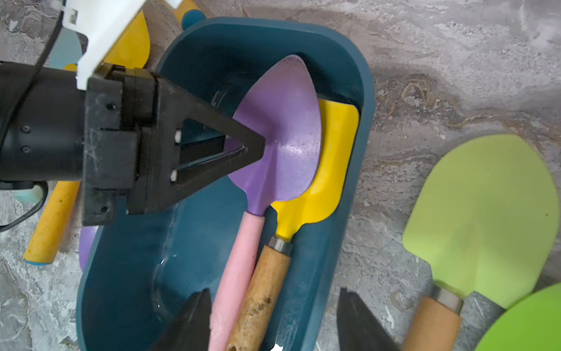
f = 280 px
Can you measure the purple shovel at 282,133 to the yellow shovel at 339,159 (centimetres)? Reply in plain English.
The distance separating the purple shovel at 282,133 and the yellow shovel at 339,159 is roughly 4.5 centimeters.
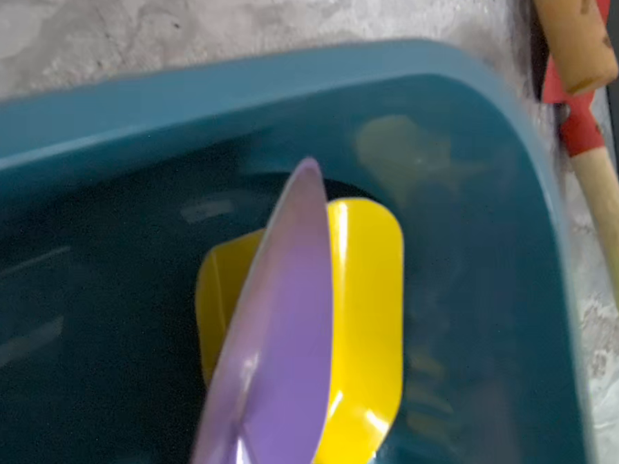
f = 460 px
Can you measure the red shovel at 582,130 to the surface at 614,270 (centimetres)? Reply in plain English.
The distance separating the red shovel at 582,130 and the surface at 614,270 is roughly 7.4 centimeters.
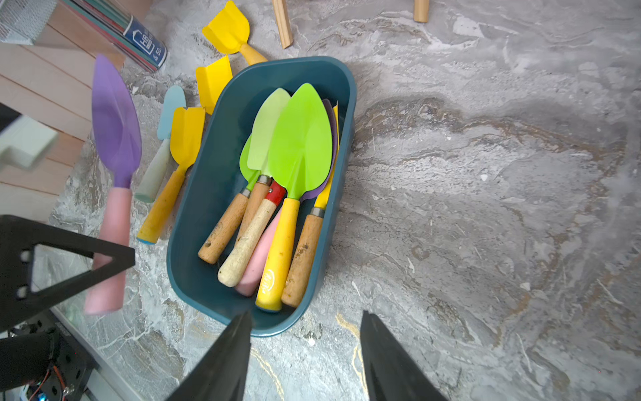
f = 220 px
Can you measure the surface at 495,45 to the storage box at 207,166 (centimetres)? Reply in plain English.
The distance separating the surface at 495,45 and the storage box at 207,166 is roughly 33.0 centimeters.
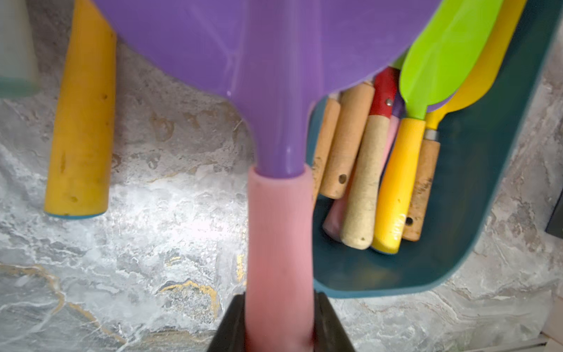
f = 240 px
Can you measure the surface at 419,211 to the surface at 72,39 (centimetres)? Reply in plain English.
The distance separating the surface at 419,211 and the surface at 72,39 is roughly 24.2 centimeters.
